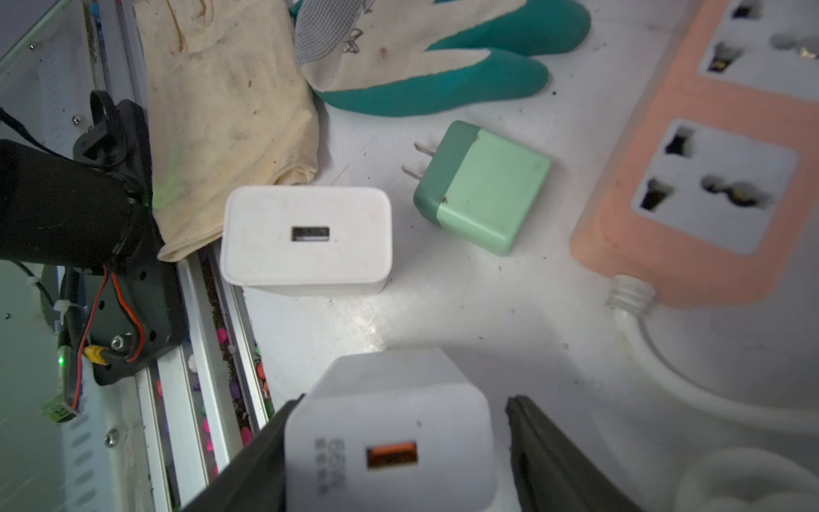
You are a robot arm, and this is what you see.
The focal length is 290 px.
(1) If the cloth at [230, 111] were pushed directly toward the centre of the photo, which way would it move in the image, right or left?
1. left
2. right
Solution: 2.
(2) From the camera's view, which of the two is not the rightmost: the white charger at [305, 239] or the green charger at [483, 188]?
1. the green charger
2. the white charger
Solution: 2.
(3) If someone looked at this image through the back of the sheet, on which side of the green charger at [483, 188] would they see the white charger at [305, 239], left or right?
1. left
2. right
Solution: 2.
